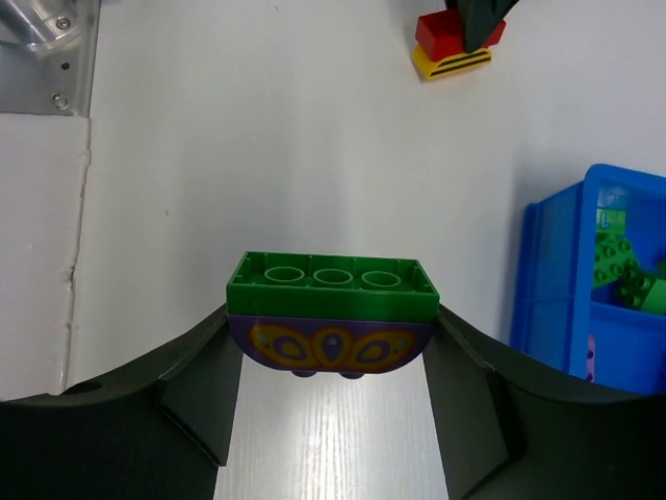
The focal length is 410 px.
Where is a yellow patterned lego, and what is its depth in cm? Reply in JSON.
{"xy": [459, 63], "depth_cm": 34.7}
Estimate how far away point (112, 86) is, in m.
0.327
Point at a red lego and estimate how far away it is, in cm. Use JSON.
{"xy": [440, 30], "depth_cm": 31.9}
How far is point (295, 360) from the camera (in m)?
0.127
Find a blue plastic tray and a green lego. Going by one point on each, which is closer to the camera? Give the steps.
Blue plastic tray: pixel (572, 327), depth: about 25.2 cm
Green lego: pixel (292, 285), depth: about 12.0 cm
Compare the depths: 12.0 < 25.2
Closer to the camera: green lego
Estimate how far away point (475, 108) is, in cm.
36.1
